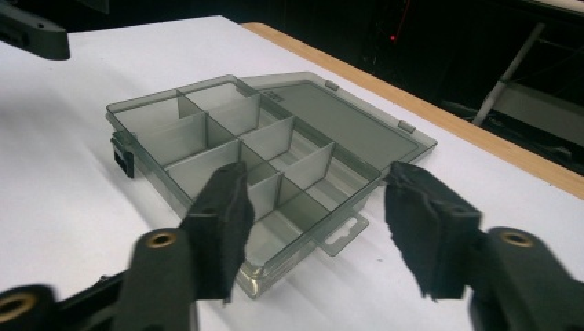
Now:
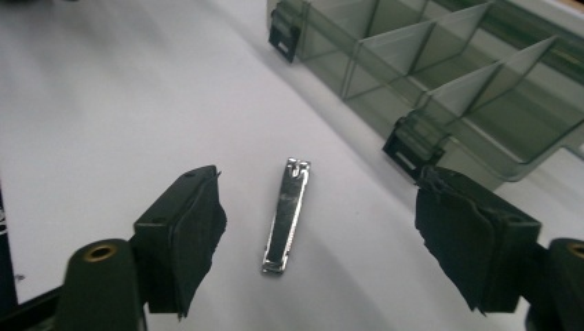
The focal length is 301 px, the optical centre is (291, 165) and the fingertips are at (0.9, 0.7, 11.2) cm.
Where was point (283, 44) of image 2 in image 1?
[122, 164]
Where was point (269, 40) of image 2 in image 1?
[115, 159]
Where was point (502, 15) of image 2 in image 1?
[302, 125]
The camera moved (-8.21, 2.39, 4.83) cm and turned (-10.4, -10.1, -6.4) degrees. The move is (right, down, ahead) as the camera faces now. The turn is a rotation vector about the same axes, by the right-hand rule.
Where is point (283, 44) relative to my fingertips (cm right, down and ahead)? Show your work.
Match in image 1: (122, 164)
Lens distortion: small
With the camera's turn undone = (122, 164) rotated by (10.4, 10.1, 6.4) degrees = (187, 96)
Parallax in x = 187 - 283 = -96 px
Pixels from centre = 187 - 291 = -104 px
Depth = (focal length * move right - pixels from centre * move ahead) / parallax = (301 * (-8.21) - (-104) * 4.83) / (-96) = (-2471.21 - (-502.32)) / (-96) = -1968.89 / (-96) = 20.5 cm
Right of the camera = (x - centre x) * depth / focal length = (283 - 291) * 20.5 / 301 = -0.5 cm
Down from the camera = (y - centre y) * depth / focal length = (44 - 165) * 20.5 / 301 = -8.2 cm
Offset = (right, down, depth) - fingertips = (-0.5, -8.2, 20.5) - (0.9, 0.7, 11.2) = (-1.4, -8.9, 9.3) cm
Would the fingertips close on that exact spot? no
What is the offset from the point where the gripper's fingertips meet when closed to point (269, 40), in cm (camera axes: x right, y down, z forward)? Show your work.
Match in image 1: (115, 159)
Lens distortion: small
With the camera's turn undone = (115, 159) rotated by (10.4, 10.1, 6.4) degrees = (181, 90)
Parallax in x = 181 - 269 = -88 px
Pixels from centre = 181 - 291 = -110 px
Depth = (focal length * move right - pixels from centre * move ahead) / parallax = (301 * (-8.21) - (-110) * 4.83) / (-88) = (-2471.21 - (-531.3)) / (-88) = -1939.91 / (-88) = 22.0 cm
Right of the camera = (x - centre x) * depth / focal length = (269 - 291) * 22.0 / 301 = -1.6 cm
Down from the camera = (y - centre y) * depth / focal length = (40 - 165) * 22.0 / 301 = -9.1 cm
Offset = (right, down, depth) - fingertips = (-1.6, -9.1, 22.0) - (0.9, 0.7, 11.2) = (-2.5, -9.8, 10.8) cm
Would the fingertips close on that exact spot? no
